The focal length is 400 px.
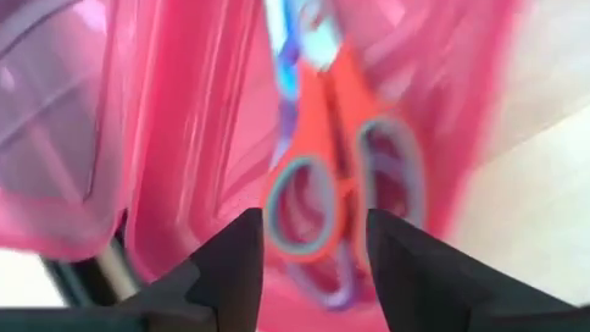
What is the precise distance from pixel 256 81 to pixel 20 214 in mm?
152

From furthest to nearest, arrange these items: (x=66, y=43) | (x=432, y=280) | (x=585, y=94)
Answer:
(x=66, y=43), (x=585, y=94), (x=432, y=280)

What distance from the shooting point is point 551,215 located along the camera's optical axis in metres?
0.171

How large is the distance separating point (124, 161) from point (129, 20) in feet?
0.227

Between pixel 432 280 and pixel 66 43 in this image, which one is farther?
pixel 66 43

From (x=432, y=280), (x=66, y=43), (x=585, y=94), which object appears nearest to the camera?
(x=432, y=280)

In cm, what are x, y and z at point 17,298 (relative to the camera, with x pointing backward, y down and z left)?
(-27.2, 9.4, 19.7)

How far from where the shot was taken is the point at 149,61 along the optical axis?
183 mm

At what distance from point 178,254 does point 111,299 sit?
0.071 m

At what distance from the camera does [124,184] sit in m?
0.196

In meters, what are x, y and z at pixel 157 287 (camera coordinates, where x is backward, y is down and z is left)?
(-0.064, 0.020, 0.023)

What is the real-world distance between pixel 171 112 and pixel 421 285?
6.29 inches

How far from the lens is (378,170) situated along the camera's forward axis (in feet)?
0.573

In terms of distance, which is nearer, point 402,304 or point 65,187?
point 402,304

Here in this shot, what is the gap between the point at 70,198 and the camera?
20.9cm

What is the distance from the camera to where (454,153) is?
0.179m

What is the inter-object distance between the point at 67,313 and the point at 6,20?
240mm

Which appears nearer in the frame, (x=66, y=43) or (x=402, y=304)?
(x=402, y=304)

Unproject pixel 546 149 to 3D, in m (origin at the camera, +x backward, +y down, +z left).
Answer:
(-0.169, -0.007, -0.106)

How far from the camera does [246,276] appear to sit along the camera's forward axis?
0.081 meters

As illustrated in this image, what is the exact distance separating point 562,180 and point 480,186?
0.031 meters

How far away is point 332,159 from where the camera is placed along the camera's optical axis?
0.170 m

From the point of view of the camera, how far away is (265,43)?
0.193 metres
